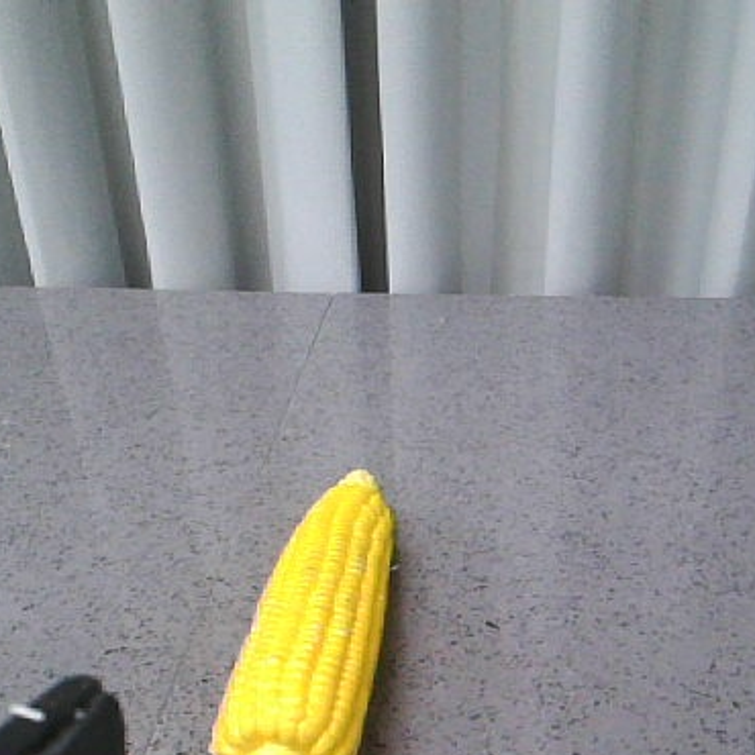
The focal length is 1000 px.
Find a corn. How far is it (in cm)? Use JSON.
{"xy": [286, 733], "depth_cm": 31.3}
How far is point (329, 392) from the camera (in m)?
0.60
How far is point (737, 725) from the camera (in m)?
0.37
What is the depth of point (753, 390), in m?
0.60
